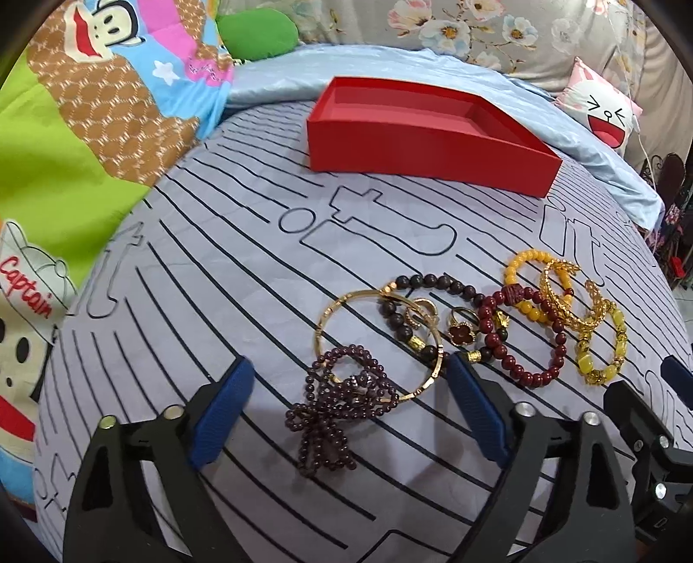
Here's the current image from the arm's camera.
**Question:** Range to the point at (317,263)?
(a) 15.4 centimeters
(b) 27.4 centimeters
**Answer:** (a)

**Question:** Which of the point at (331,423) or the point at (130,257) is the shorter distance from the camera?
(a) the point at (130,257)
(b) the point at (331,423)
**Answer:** (b)

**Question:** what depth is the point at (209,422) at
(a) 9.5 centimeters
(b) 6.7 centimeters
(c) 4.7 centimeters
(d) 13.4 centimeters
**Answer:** (b)

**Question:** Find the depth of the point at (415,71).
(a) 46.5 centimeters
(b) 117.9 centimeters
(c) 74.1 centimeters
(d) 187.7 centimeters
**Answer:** (a)

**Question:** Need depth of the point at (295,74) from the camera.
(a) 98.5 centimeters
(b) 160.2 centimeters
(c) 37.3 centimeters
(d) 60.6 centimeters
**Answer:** (c)

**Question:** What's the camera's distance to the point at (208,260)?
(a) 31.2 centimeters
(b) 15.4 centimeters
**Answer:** (b)

